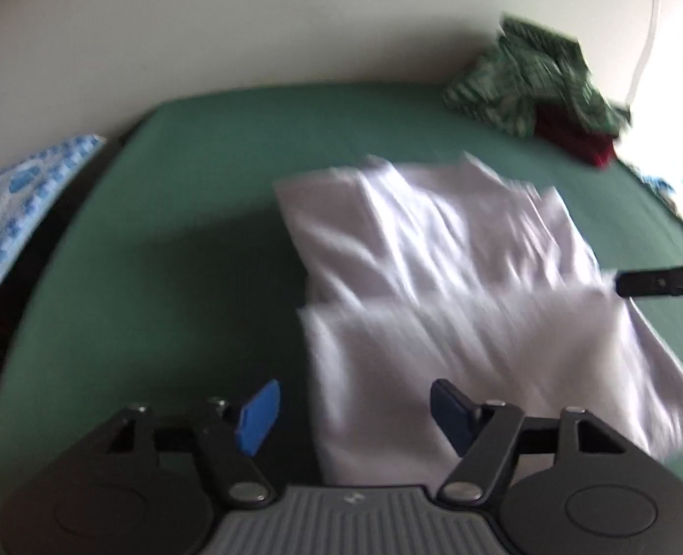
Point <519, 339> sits 15.9cm from the camera.
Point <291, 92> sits 57.6cm from the camera.
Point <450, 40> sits 59.1cm from the camera.
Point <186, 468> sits 14.1cm from the camera.
